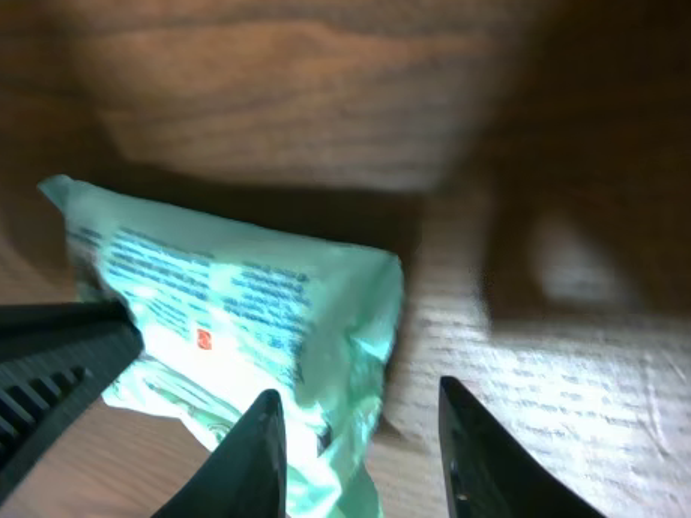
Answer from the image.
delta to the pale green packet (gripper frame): left: 1.7 centimetres, up: 1.7 centimetres and forward: 1.6 centimetres
